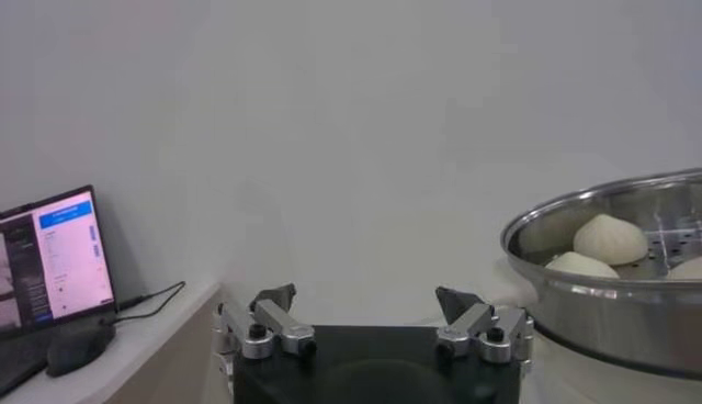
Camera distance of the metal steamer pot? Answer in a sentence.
That's 10.2 in.
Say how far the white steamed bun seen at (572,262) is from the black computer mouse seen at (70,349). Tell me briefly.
24.7 in or so.
